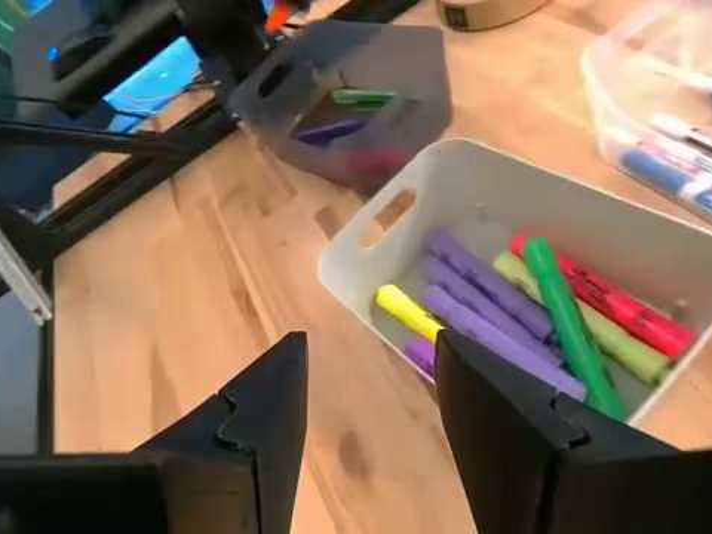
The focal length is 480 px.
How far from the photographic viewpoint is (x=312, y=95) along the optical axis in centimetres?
55.8

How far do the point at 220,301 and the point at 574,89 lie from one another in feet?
1.223

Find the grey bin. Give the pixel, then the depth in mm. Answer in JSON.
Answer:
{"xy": [358, 89], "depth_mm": 540}

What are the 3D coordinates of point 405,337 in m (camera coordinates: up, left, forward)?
(-0.051, -0.035, 0.348)

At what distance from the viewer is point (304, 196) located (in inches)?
19.27

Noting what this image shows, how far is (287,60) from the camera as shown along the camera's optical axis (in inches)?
20.54

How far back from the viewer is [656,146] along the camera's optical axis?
353mm

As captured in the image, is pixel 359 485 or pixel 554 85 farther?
pixel 554 85

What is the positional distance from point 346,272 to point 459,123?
0.211m

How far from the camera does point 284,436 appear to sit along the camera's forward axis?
2.96 inches

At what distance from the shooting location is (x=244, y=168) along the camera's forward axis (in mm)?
560

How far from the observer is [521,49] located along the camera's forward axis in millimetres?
486

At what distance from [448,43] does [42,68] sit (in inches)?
31.63

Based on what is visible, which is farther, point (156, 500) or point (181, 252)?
point (181, 252)

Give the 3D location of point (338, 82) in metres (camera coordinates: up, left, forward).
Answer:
(0.216, 0.021, 0.563)

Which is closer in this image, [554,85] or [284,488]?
[284,488]

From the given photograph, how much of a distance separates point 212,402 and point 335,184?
0.422 m

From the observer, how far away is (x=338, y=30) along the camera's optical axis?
0.501m
